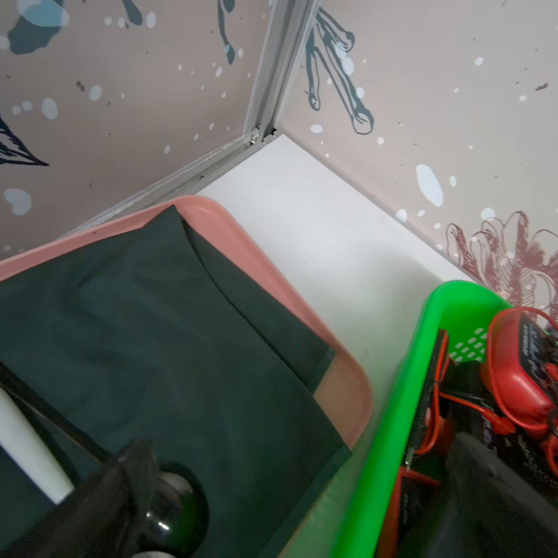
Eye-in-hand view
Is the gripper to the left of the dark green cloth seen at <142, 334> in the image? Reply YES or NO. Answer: NO
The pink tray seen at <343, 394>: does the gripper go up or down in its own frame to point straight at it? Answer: To aim directly at the pink tray seen at <343, 394>, the end effector must shift, in its own frame, down.
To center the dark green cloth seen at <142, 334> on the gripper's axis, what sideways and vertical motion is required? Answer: It's 120 millimeters to the left and 57 millimeters down in the gripper's frame.
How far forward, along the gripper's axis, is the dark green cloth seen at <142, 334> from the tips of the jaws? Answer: 129 millimeters or so.
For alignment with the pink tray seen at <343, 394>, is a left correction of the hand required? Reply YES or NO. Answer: NO
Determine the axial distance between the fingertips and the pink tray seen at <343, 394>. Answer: The pink tray seen at <343, 394>: 143 millimeters.
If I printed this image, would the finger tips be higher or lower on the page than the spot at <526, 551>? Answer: The finger tips are higher in the image.
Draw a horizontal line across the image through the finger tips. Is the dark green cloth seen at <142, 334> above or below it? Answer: The dark green cloth seen at <142, 334> appears above the finger tips in the image.
